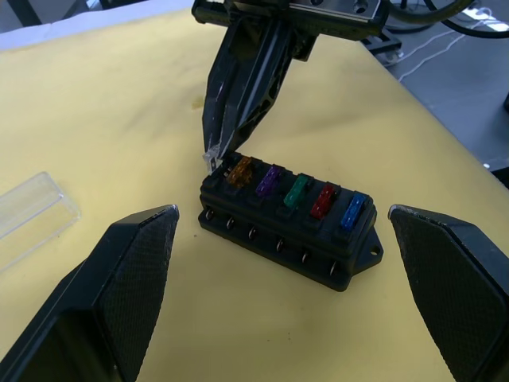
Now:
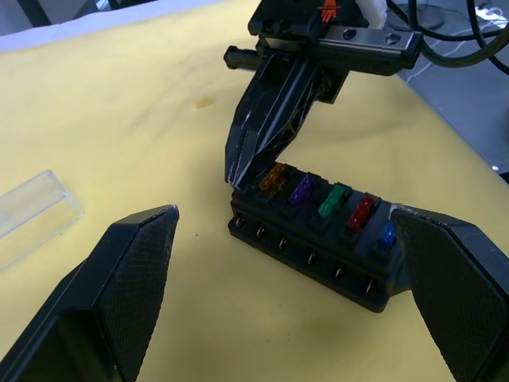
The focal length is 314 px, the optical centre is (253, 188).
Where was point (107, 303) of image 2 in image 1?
on the gripper
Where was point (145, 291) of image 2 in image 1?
on the gripper
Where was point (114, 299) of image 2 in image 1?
on the gripper
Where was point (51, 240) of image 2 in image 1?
[48, 242]
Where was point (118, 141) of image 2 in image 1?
[113, 142]
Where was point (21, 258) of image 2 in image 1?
[18, 260]
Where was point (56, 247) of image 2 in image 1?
[54, 248]
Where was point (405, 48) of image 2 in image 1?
moved
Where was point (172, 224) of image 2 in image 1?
on the gripper
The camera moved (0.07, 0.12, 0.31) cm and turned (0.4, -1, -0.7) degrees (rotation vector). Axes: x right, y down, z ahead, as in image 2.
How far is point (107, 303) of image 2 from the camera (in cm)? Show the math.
In image 1: it moves with the camera, so can't triangulate
Estimated depth ≈ 5.9 cm
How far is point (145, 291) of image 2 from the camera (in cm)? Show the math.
In image 1: it moves with the camera, so can't triangulate
Estimated depth ≈ 7.4 cm
